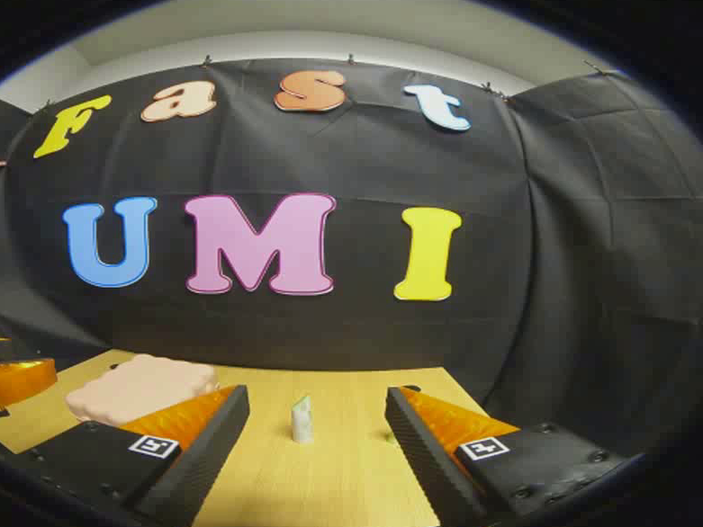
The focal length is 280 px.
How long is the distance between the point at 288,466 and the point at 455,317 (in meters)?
0.611

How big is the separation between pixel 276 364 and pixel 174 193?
1.947 feet

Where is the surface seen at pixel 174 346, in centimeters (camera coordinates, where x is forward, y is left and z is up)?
(63.1, 51.1, -26.3)

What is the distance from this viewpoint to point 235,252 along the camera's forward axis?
594 mm

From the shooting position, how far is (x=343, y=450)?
1.291 ft

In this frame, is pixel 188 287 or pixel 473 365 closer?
pixel 188 287

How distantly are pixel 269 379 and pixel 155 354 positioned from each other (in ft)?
1.280

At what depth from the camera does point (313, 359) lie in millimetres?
697

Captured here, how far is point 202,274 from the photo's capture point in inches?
23.34

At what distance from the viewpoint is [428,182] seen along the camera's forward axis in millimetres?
656

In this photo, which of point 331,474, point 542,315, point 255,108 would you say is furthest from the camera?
point 542,315

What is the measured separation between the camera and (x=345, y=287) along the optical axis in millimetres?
660

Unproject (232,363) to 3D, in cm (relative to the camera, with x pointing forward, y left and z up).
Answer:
(66.5, 33.0, -31.6)

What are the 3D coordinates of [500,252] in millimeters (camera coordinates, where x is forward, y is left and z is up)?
(721, -452, 53)

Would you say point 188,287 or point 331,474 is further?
point 188,287

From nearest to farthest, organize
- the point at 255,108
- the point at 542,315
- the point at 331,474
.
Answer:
the point at 331,474
the point at 255,108
the point at 542,315

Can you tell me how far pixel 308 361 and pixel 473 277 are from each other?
0.537 meters

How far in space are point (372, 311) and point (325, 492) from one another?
499 mm

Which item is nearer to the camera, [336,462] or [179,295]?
[336,462]

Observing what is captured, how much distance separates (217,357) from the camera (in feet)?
2.153

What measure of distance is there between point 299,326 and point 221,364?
10.81 inches

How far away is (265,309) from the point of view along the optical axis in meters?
0.641

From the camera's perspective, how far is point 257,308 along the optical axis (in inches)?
25.10
